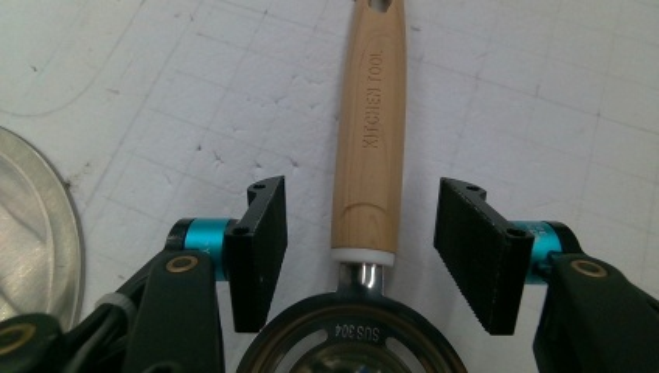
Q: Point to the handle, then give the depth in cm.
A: column 370, row 146, 11.2cm
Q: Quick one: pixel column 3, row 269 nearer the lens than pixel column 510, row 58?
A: Yes
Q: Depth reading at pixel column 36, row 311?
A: About 11.6cm
